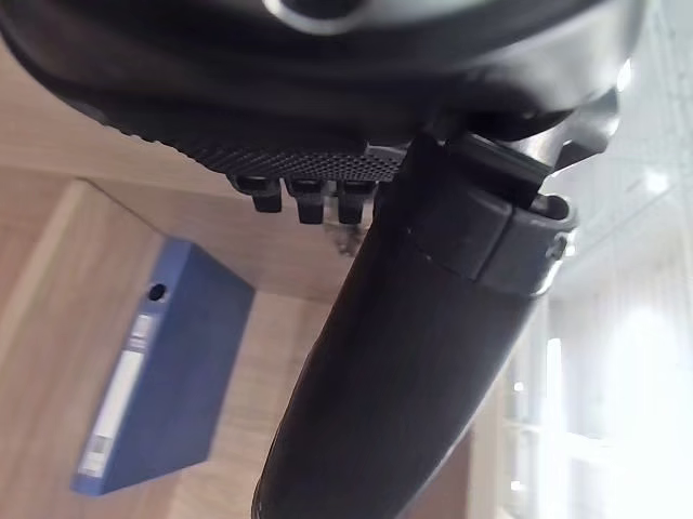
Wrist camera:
Is point x=48, y=328 or is point x=135, y=224 the farther one from the camera? Reply in plain English.
Probably point x=135, y=224.
Camera distance of point x=102, y=243 (cm)? Reply in plain English.
33.4 centimeters.
How far off is point x=120, y=242 from whoever took this picture (cm)? Reply in plain English.
About 35.3 centimeters.
Taking 9 centimeters as the threshold, is point x=450, y=81 beyond it from the camera? Answer yes or no.
no
How far back from point x=380, y=223 is point x=91, y=297 along the optical axis (cm)? Reply in plain English.
Close to 27.5 centimeters.
